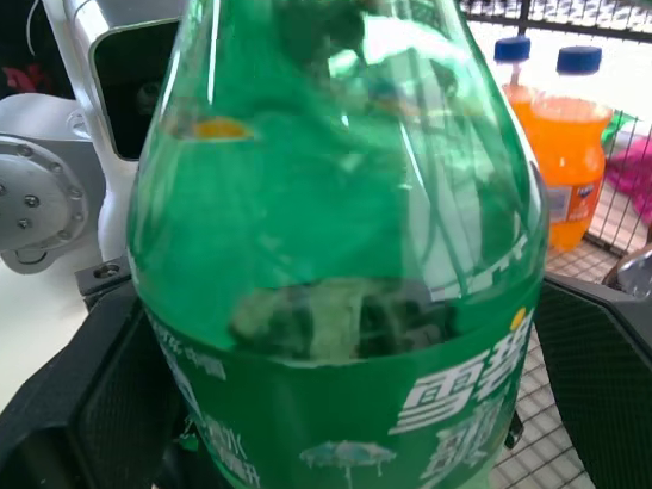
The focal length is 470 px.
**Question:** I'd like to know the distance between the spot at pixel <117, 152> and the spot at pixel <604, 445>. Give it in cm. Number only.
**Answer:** 11

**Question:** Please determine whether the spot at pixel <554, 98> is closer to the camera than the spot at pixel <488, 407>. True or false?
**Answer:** False

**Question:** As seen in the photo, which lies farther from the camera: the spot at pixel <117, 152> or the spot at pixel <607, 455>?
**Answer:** spot at pixel <117, 152>

